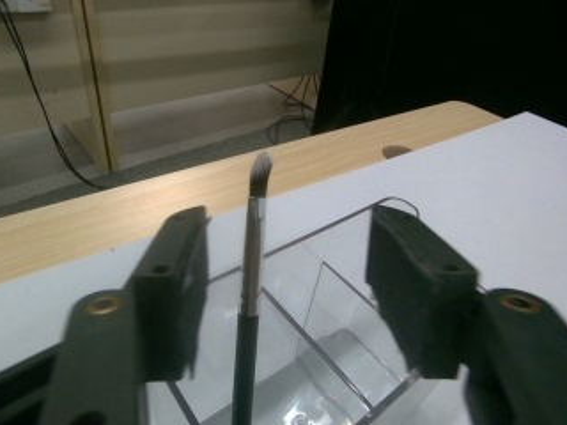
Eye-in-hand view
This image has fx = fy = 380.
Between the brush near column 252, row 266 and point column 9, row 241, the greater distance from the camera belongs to point column 9, row 241.
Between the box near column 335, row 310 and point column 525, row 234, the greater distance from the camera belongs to point column 525, row 234.
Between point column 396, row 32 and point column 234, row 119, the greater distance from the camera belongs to point column 234, row 119.
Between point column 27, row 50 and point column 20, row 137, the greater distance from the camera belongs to point column 20, row 137.
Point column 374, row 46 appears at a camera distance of 137.8cm.
